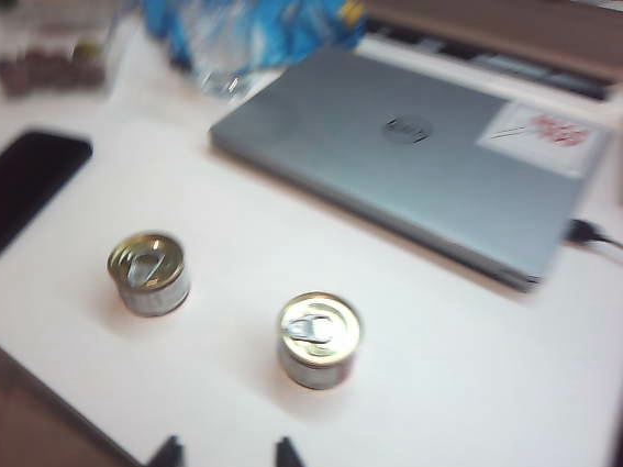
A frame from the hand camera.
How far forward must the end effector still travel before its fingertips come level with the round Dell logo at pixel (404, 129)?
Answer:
Close to 16.7 inches.
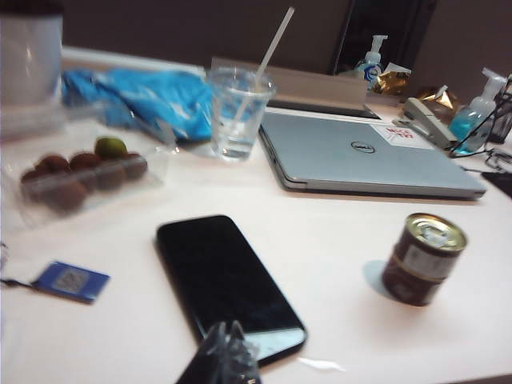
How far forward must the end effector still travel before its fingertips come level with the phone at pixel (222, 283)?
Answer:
Close to 6.8 inches.
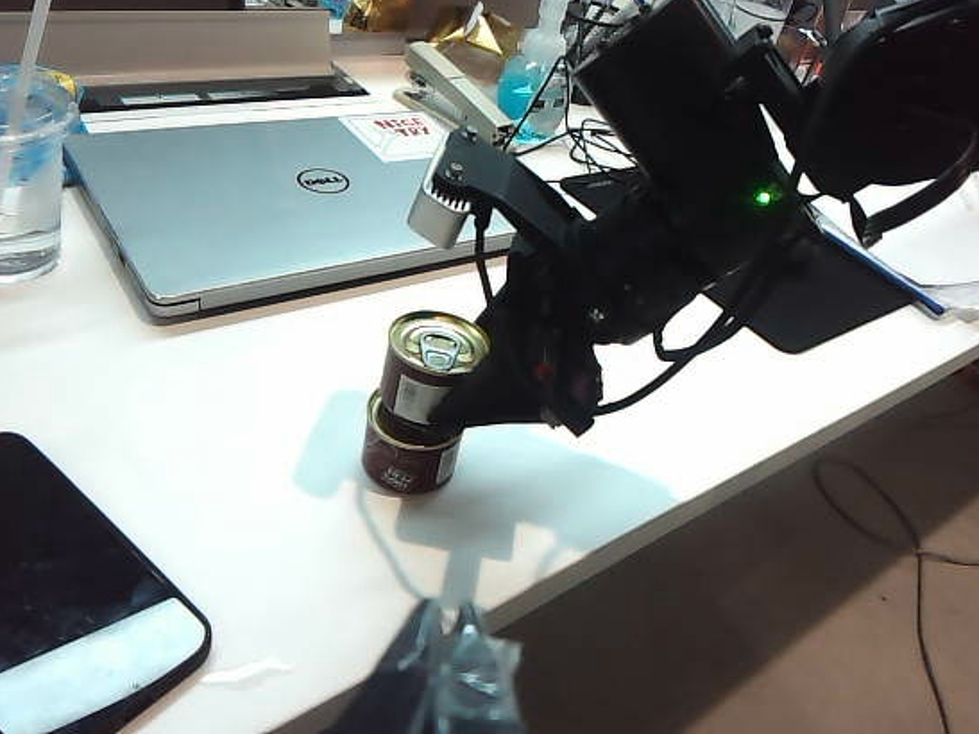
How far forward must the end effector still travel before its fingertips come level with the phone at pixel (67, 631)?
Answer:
Close to 6.3 inches.
